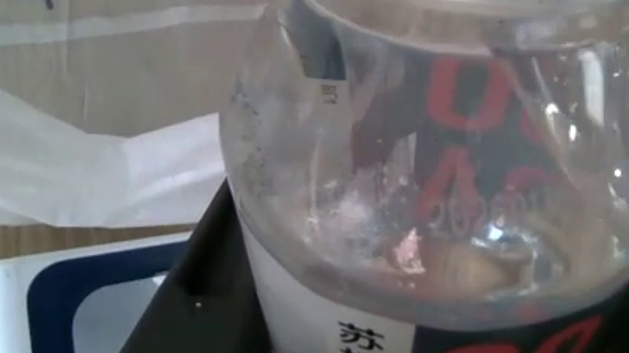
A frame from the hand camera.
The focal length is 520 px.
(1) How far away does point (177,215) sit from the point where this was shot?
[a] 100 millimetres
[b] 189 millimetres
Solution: [b]
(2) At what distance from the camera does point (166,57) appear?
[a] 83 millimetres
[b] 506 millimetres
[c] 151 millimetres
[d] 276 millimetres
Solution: [d]
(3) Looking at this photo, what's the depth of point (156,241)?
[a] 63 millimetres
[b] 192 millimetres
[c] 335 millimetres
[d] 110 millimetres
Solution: [b]
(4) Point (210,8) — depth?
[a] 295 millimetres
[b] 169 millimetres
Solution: [a]
